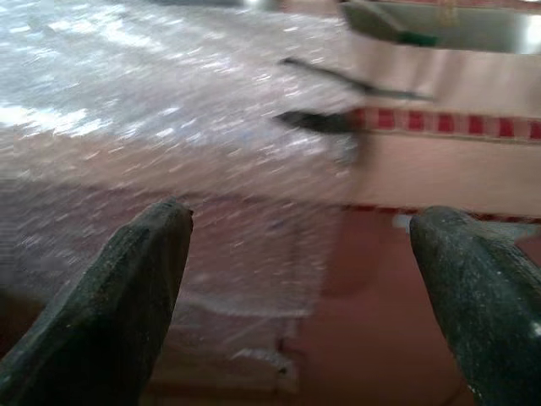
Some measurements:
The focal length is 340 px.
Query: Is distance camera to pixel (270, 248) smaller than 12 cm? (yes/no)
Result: no
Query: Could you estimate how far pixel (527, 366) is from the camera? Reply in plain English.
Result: Estimated at 5.7 cm.
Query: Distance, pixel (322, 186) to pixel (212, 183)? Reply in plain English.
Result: It comes to 8.0 cm.
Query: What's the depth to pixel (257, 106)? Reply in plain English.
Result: It's about 22.5 cm away.
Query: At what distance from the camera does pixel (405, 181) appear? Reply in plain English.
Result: Estimated at 25.3 cm.
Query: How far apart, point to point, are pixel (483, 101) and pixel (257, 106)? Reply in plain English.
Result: Close to 18.8 cm.
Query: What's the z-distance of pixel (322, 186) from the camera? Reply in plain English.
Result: Roughly 24.3 cm from the viewpoint.
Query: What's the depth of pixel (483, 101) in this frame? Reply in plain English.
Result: Approximately 26.8 cm.
